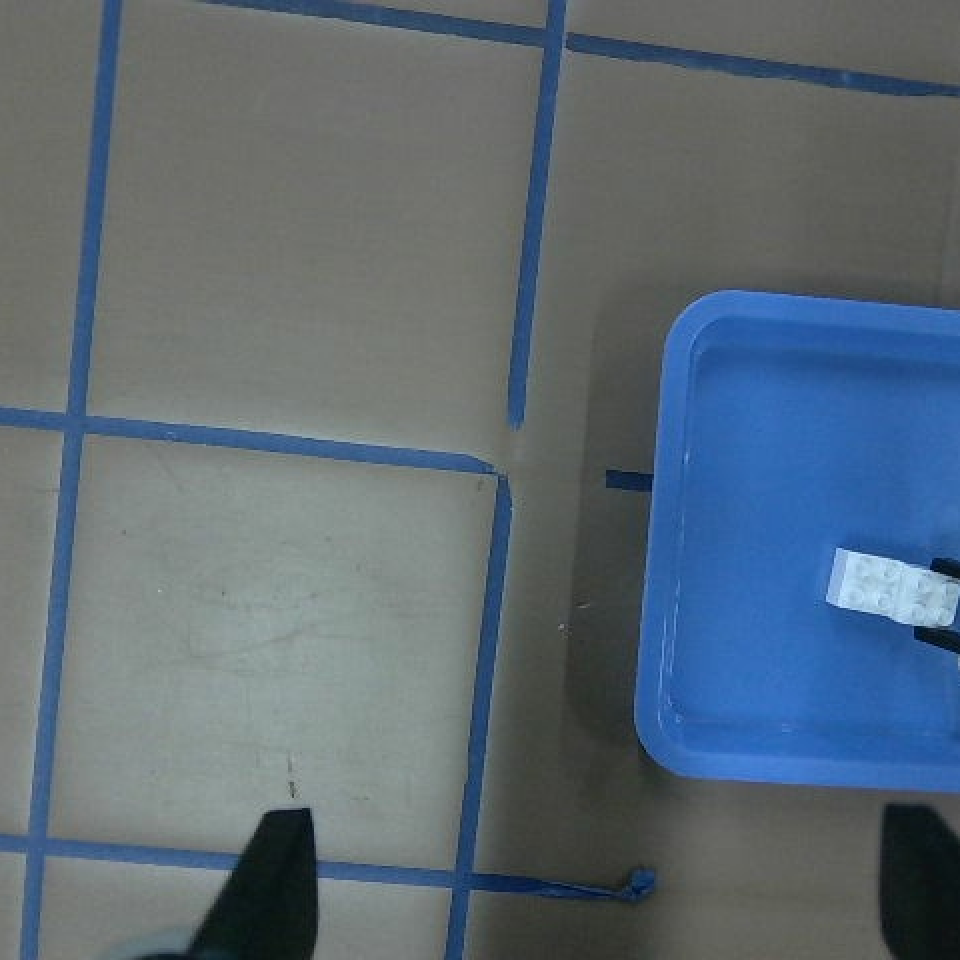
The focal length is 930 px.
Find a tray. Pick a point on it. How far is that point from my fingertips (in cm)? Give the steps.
Where the fingertips would meet: at (603, 816), depth ≈ 16.0 cm
Tray: at (915, 435), depth ≈ 53.8 cm
Ahead = object depth − fingertip depth = 53.8 − 16.0 = 37.8 cm
Right of the fingertips ≈ 21.0 cm
Down from the fingertips ≈ -8.6 cm
Straight-line distance = √(ahead² + right² + down²) = √(37.8² + 21.0² + (-8.6)²) = 44.1 cm
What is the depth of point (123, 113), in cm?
50.9
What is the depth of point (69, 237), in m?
0.51
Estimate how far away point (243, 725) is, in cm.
52.8
